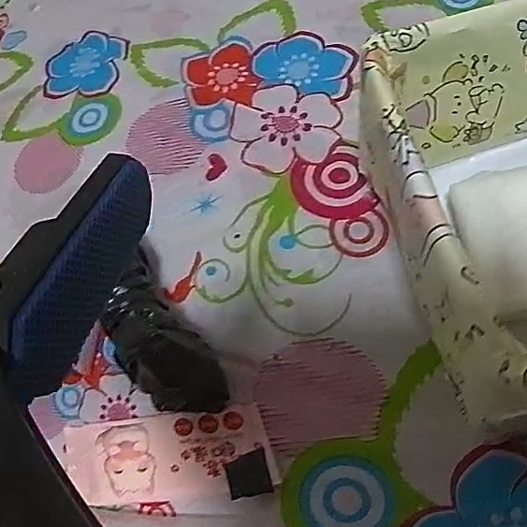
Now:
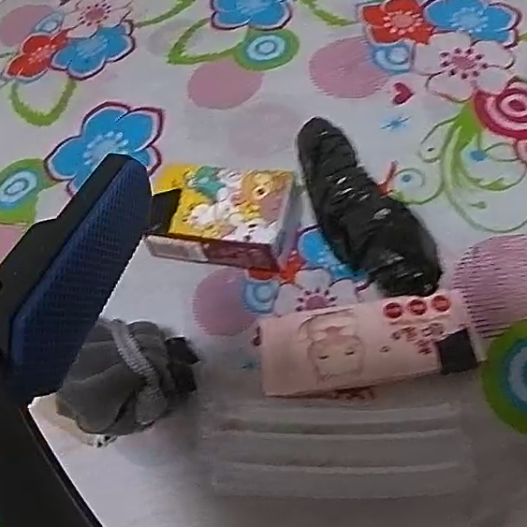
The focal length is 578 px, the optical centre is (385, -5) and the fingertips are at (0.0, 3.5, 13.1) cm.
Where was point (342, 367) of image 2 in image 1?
[135, 484]
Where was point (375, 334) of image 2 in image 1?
[166, 452]
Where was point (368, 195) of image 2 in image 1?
[133, 312]
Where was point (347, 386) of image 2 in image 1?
[149, 501]
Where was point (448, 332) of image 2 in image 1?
[240, 453]
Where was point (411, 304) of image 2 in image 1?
[201, 421]
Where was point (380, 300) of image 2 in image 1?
[170, 415]
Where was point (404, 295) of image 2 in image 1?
[192, 412]
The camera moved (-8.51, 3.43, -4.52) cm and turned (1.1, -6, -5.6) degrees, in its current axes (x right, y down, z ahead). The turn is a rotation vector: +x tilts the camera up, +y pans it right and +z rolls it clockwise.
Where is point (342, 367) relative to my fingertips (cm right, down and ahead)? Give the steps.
Same point in image 1: (135, 484)
Lens distortion: too large to triangulate
Depth ≈ 20.4 cm
Right of the camera ≈ -1.8 cm
Down from the camera ≈ 15.5 cm
From the fingertips = (right, down, depth) - fingertips = (-1.8, 15.5, 20.4) - (0.0, 3.5, 13.1) = (-1.8, 12.0, 7.3) cm
Would the fingertips close on that exact spot? no
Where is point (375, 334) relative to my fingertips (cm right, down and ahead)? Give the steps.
Same point in image 1: (166, 452)
Lens distortion: too large to triangulate
Depth ≈ 21.7 cm
Right of the camera ≈ -0.4 cm
Down from the camera ≈ 14.5 cm
From the fingertips = (right, down, depth) - fingertips = (-0.4, 14.5, 21.7) - (0.0, 3.5, 13.1) = (-0.4, 11.0, 8.6) cm
Would the fingertips close on that exact spot? no
